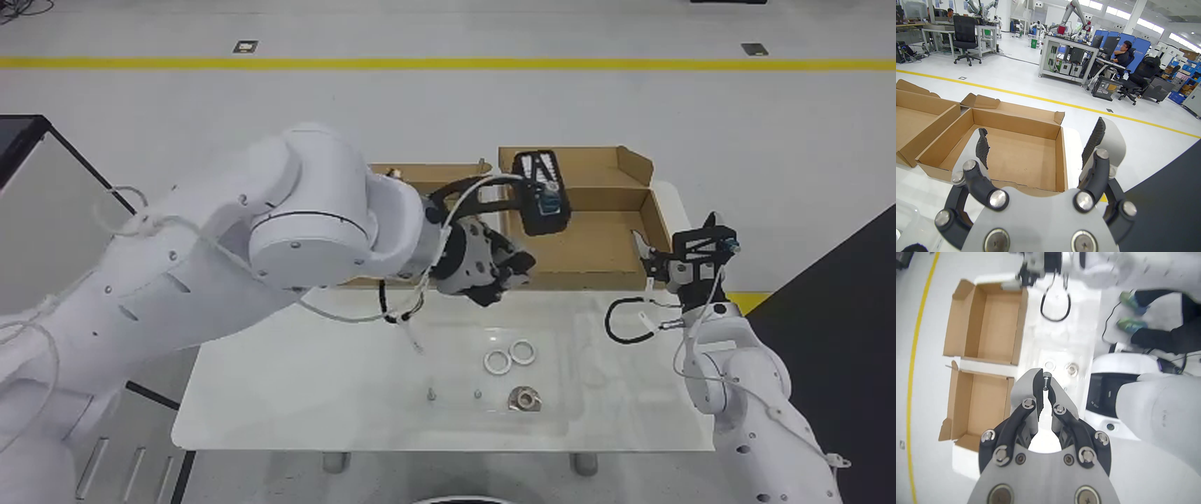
Input: Next: the point at 968,339 or the screw seen at 1045,381, which is closer to the camera?
Output: the screw seen at 1045,381
Input: Which is further off, the point at 1074,307 or the point at 922,339?
Output: the point at 922,339
Input: I'd like the distance from the camera to the point at 999,357.
Output: 0.499 m
Input: the depth at the point at 1099,282?
Output: 0.247 m
Input: What distance is there between the screw seen at 1045,381 and the point at 999,357?
Output: 0.429 m
Input: Let me know the depth of the point at 982,390.
Output: 0.514 m
Input: what is distance of the point at 964,261 to the camera
Output: 1.278 m
